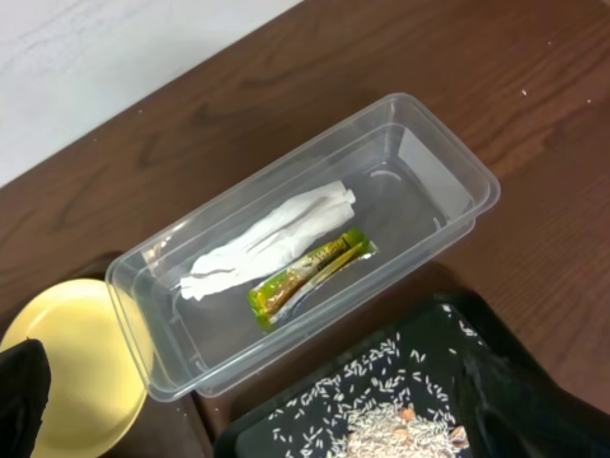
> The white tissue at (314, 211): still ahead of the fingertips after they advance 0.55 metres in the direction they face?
no
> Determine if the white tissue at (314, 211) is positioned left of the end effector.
no
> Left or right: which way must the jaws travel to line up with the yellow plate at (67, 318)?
left
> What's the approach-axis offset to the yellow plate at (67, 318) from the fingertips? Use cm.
approximately 31.0 centimetres
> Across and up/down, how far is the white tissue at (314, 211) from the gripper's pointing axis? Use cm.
6.7 centimetres to the right, 9.0 centimetres down
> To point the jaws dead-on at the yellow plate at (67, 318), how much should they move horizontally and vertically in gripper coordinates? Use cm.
20.6 centimetres to the left, 21.9 centimetres down
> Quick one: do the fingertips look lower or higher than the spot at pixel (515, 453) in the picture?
higher
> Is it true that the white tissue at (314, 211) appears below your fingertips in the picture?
no
